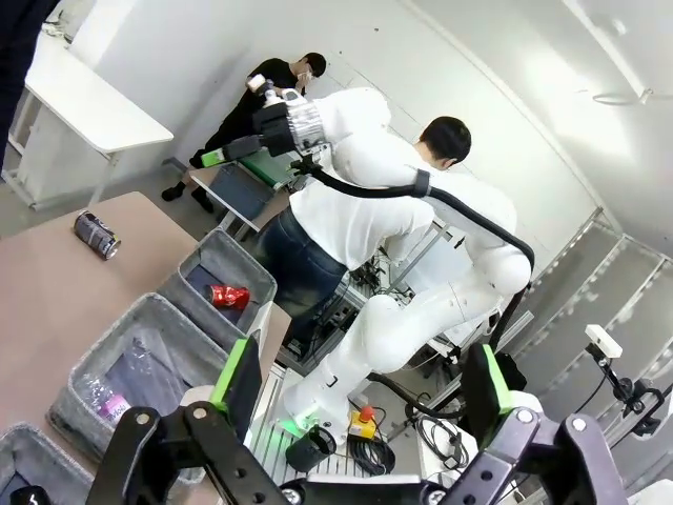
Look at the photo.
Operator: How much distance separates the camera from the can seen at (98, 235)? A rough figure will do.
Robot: 2 ft
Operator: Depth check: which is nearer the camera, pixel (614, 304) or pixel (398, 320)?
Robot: pixel (398, 320)
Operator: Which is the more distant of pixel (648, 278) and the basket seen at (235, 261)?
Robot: pixel (648, 278)
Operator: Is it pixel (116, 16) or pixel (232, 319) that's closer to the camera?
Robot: pixel (232, 319)
